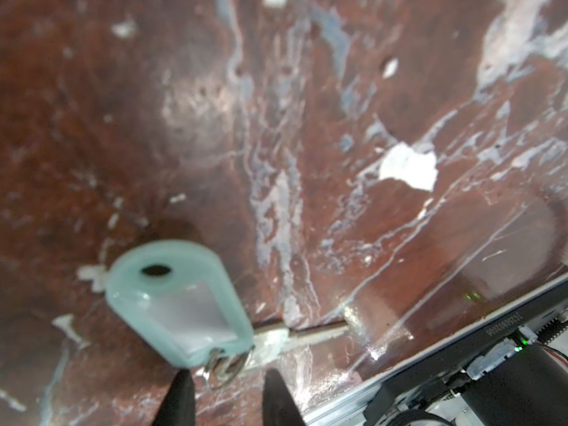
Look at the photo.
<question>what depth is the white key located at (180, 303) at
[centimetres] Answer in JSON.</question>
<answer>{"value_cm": 7.1}</answer>
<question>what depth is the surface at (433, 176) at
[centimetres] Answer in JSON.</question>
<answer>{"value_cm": 9.8}</answer>
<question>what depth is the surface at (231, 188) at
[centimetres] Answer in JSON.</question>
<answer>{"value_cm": 6.2}</answer>
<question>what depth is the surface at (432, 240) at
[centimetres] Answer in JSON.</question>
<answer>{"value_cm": 12.5}</answer>
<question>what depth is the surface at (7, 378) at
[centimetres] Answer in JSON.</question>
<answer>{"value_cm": 6.2}</answer>
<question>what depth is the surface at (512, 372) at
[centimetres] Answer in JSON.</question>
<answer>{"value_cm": 26.1}</answer>
